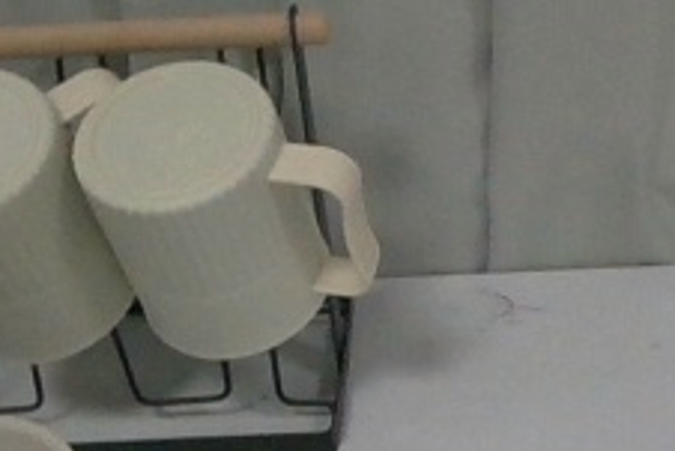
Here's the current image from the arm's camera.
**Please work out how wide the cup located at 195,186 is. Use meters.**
0.083

